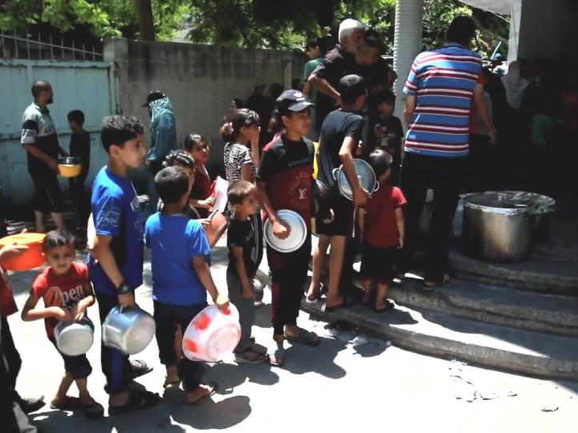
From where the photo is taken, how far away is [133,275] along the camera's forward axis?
362 cm

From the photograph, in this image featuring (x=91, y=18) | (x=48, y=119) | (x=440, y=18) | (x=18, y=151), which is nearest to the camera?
(x=48, y=119)

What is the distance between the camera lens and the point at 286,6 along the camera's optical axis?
11.7 m

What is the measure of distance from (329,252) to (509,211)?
1.48 metres

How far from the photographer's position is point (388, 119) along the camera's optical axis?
201 inches

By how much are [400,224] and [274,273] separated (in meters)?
1.05

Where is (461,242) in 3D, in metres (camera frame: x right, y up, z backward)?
(1.47, -0.22, -5.37)

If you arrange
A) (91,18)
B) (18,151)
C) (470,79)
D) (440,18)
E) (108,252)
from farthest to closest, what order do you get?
(440,18) > (91,18) > (18,151) > (470,79) > (108,252)

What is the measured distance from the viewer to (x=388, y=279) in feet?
15.8

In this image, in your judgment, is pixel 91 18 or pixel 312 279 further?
pixel 91 18

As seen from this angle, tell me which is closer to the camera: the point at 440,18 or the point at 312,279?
the point at 312,279

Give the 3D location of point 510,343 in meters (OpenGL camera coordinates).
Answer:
(1.54, -0.88, -4.37)

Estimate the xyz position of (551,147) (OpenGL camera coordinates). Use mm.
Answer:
(3330, 872, -7994)

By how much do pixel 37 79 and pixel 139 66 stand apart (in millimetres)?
1692

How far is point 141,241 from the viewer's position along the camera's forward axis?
3.59 m

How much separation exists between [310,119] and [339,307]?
1.53 meters

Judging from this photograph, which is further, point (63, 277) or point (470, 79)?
point (470, 79)

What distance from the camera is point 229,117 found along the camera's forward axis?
5.46m

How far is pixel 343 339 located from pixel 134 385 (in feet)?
5.35

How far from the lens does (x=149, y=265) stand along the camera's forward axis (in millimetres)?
6779

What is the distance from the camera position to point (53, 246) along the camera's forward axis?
3480 mm

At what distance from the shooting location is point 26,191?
8.78 metres

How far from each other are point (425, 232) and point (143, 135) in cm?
295
